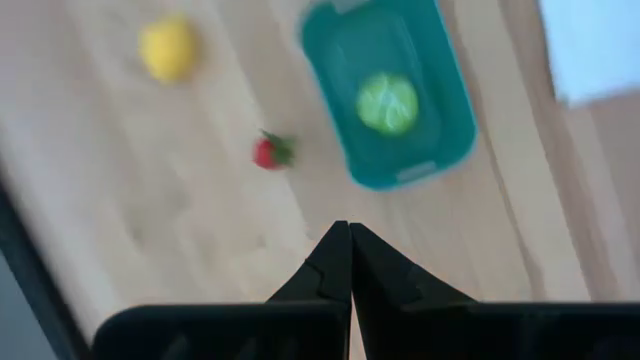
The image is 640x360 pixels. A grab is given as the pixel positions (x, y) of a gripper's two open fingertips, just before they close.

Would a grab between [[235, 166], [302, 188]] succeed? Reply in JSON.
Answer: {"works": false, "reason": "slips"}

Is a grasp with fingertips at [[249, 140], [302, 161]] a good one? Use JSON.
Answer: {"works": true}

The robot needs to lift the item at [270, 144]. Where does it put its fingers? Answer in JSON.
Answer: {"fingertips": [[254, 116], [293, 186]]}

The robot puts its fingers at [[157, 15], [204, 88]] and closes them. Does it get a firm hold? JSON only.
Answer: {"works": true}

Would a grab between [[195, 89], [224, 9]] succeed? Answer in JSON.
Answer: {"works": false, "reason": "slips"}

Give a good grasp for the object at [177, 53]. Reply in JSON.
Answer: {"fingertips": [[167, 93], [193, 13]]}

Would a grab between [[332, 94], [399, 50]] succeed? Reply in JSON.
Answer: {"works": false, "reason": "slips"}

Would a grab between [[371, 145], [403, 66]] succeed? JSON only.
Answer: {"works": true}

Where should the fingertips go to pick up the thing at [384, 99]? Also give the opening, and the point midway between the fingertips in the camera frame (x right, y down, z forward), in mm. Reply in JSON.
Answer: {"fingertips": [[361, 75], [412, 137]], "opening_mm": 71, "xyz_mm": [57, -68, 286]}

